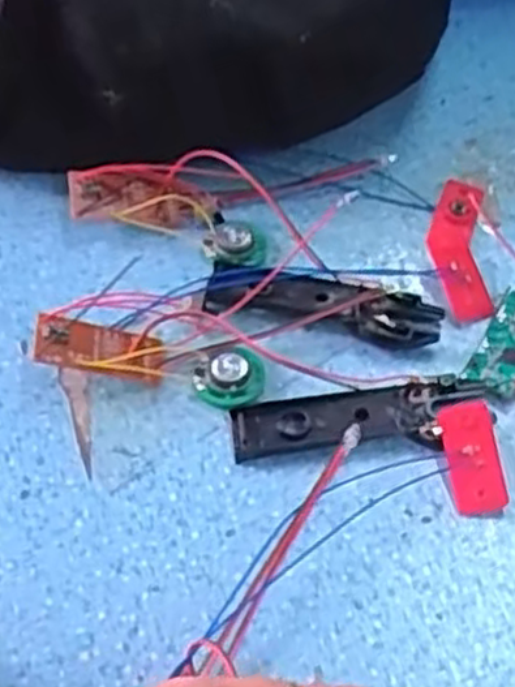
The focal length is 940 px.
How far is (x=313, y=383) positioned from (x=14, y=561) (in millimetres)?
121

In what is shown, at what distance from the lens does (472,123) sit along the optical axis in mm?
446

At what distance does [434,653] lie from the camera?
0.936ft

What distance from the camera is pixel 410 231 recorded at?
402mm

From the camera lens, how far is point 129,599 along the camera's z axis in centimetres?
30.2

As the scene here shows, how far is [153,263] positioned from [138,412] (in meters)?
0.073

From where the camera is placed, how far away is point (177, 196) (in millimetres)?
400

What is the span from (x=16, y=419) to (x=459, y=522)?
161mm

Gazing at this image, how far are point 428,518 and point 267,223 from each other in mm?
154

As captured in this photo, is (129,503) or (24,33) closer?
(129,503)

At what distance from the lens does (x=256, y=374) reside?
0.349 metres

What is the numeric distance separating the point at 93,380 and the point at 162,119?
0.122 m

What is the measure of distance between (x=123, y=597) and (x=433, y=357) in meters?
0.143

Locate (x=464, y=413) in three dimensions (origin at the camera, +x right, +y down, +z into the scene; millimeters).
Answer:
(73, 25, 326)

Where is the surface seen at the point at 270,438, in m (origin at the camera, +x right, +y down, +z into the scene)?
(0.005, 0.034, 0.333)

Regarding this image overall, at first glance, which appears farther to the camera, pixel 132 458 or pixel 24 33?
pixel 24 33

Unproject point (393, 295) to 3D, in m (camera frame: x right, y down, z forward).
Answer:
(0.053, -0.018, 0.362)

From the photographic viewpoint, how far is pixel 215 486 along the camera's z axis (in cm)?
32.6

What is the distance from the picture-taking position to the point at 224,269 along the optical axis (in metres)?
0.387

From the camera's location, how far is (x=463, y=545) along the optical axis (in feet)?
1.011
